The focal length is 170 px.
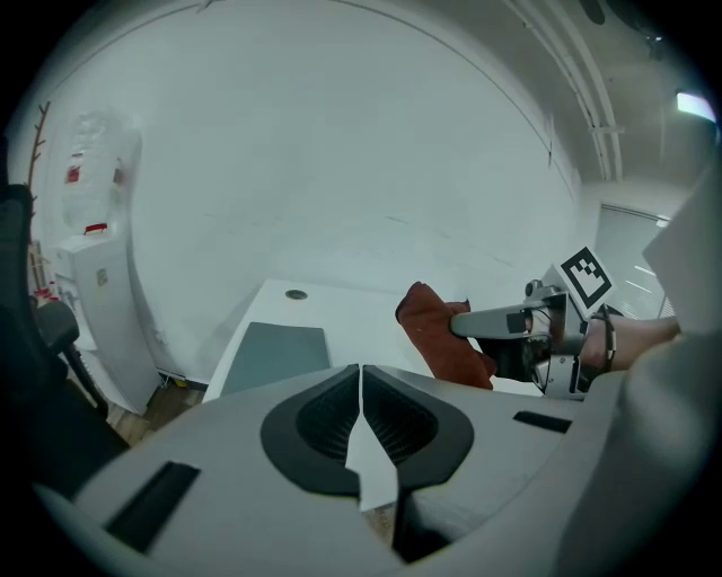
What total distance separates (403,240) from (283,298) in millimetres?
530

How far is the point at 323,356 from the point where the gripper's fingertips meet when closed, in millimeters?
227

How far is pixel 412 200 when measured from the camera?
0.666 m

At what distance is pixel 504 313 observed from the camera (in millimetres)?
145

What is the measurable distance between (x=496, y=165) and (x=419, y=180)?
60.8 cm

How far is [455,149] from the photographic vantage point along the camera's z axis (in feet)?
2.068

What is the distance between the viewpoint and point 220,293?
0.578m

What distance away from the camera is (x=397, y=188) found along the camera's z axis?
2.082 feet

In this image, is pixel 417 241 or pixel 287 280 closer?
pixel 287 280

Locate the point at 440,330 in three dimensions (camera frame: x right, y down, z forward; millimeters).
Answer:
(92, 51, 188)

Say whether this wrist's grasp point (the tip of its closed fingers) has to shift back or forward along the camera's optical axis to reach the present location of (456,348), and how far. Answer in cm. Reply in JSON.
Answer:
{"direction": "forward", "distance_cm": 6.0}

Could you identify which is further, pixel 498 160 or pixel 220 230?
pixel 498 160

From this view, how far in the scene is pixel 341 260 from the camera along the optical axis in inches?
26.53

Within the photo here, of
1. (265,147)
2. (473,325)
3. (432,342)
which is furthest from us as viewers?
(265,147)

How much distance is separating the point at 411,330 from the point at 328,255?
0.517 meters

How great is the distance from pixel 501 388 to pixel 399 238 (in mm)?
634

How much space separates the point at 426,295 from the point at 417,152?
727mm

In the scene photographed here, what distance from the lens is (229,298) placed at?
0.595 m

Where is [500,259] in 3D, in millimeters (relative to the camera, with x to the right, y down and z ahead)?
(914, -184, 946)

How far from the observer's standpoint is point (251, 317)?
358 mm

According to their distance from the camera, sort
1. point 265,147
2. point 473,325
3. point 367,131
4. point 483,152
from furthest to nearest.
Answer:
point 483,152 → point 367,131 → point 265,147 → point 473,325

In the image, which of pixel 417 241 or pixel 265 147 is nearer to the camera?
pixel 265 147

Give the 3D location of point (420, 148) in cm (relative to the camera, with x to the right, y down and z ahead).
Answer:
(24.9, -60.3, 59.5)

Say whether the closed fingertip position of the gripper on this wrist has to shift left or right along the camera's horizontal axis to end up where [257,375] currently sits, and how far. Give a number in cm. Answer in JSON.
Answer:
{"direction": "left", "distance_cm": 17.1}

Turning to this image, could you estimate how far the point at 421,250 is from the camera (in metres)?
0.757

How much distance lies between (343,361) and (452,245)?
778 millimetres

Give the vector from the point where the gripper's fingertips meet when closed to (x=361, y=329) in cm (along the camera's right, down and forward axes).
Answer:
(-1.1, 6.0, 33.7)
